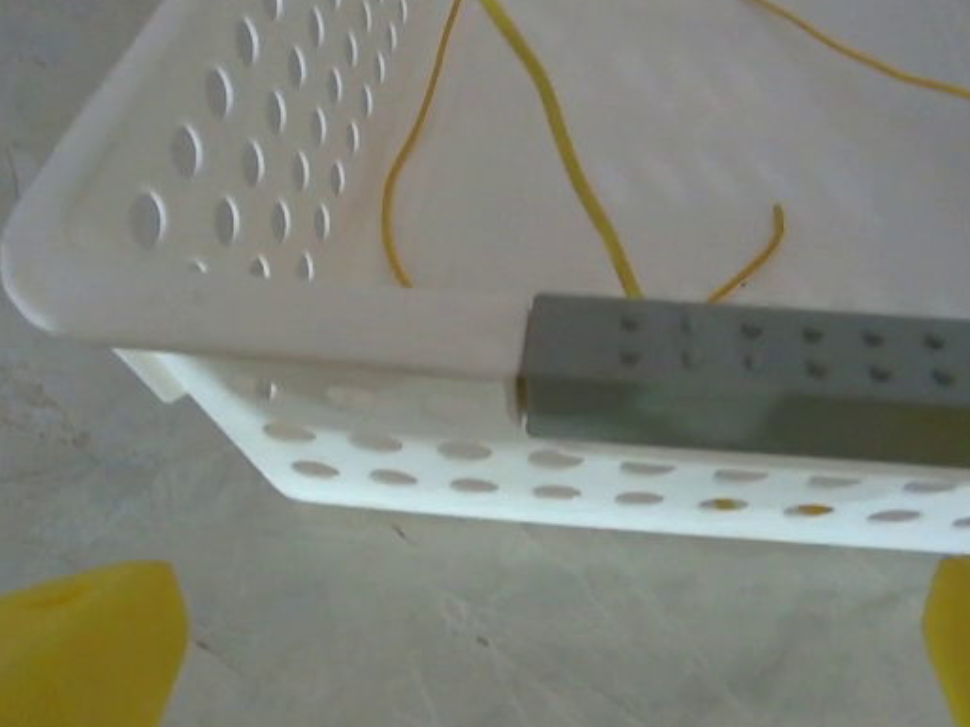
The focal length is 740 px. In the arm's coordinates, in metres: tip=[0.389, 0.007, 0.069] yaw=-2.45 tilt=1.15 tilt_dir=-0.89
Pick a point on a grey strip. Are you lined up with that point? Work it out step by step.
Grey strip: at (840, 396)
Where the gripper would land if it went straight down: (547, 696)
Offset right in the image: about 0.027 m
Offset up in the image: about 0.008 m
Image right, in the arm's axes = (cos(yaw), sin(yaw)) = (cos(-2.45), sin(-2.45)) = (-0.770, -0.638)
Image up, in the arm's axes = (-sin(yaw), cos(yaw)) = (0.638, -0.770)
Move = offset right * image right + offset up * image up = 0.027 * (-0.770, -0.638) + 0.008 * (0.638, -0.770) = (-0.016, -0.023) m
New position = tip + move = (0.389, 0.007) + (-0.016, -0.023) = (0.373, -0.016) m
Length of the move = sqrt((-0.016)^2 + (-0.023)^2) = 0.028 m
Lined up (within 0.02 m)? 0.028 >= 0.02, so no
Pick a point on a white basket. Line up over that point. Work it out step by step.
White basket: at (240, 309)
Where the gripper would land if it went straight down: (547, 696)
Offset right in the image: about -0.036 m
Offset up in the image: about 0.022 m
Image right, in the arm's axes = (cos(yaw), sin(yaw)) = (cos(-2.45), sin(-2.45)) = (-0.770, -0.638)
Image up, in the arm's axes = (-sin(yaw), cos(yaw)) = (0.638, -0.770)
Move = offset right * image right + offset up * image up = -0.036 * (-0.770, -0.638) + 0.022 * (0.638, -0.770) = (0.042, 0.006) m
New position = tip + move = (0.389, 0.007) + (0.042, 0.006) = (0.431, 0.013) m
Length of the move = sqrt(0.042^2 + 0.006^2) = 0.042 m
Lined up before the move (within 0.02 m)? 0.042 >= 0.02, so no
